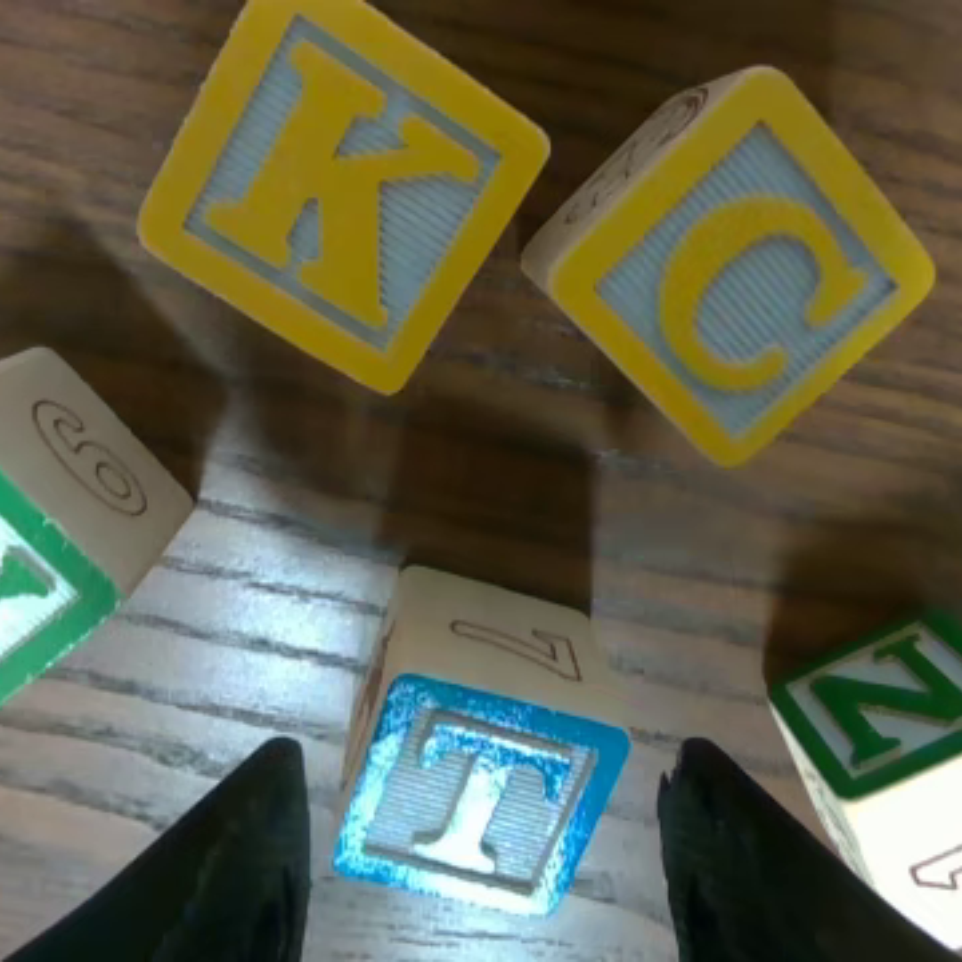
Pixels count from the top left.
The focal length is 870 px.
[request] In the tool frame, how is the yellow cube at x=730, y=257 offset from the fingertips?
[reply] Right by 2.6 centimetres, up by 5.4 centimetres, forward by 1.6 centimetres
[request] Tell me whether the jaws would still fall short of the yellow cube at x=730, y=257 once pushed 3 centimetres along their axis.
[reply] No
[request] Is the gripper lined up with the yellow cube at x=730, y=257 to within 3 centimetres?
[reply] No
